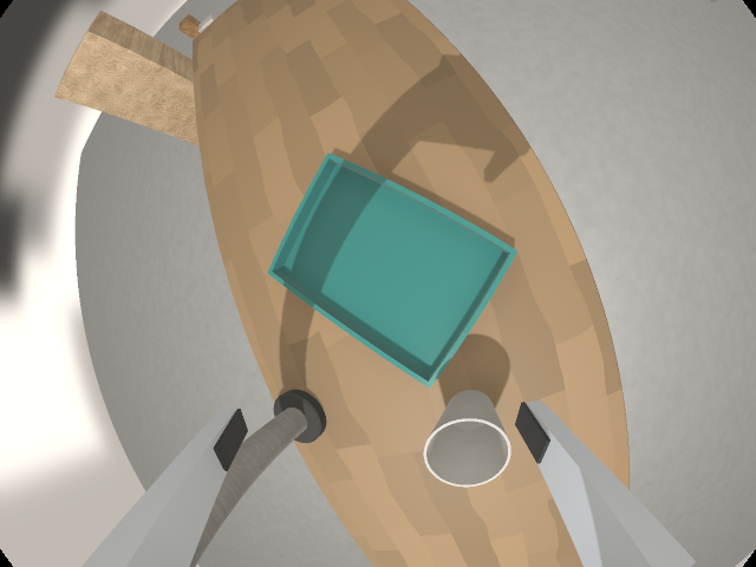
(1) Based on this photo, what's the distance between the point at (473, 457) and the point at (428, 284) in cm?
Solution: 21.9 cm
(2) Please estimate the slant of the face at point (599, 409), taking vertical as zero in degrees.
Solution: 90°
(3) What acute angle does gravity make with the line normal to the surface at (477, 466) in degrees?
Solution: 82°
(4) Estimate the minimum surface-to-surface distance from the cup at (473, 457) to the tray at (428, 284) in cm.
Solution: 3.1 cm
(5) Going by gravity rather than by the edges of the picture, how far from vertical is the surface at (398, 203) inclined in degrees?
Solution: 90°
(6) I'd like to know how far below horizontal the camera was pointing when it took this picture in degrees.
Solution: 72°
